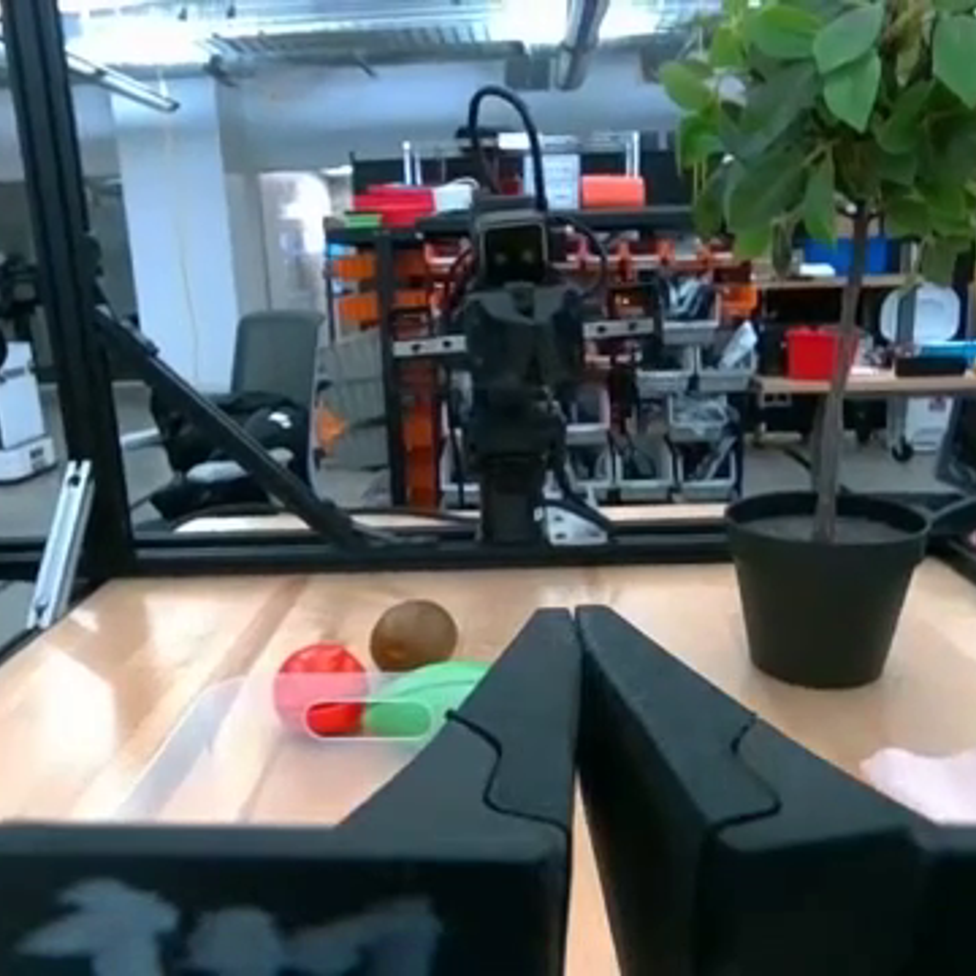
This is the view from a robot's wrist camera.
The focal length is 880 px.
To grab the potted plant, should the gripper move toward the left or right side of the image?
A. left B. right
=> B.
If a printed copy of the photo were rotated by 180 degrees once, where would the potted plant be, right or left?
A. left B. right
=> A.
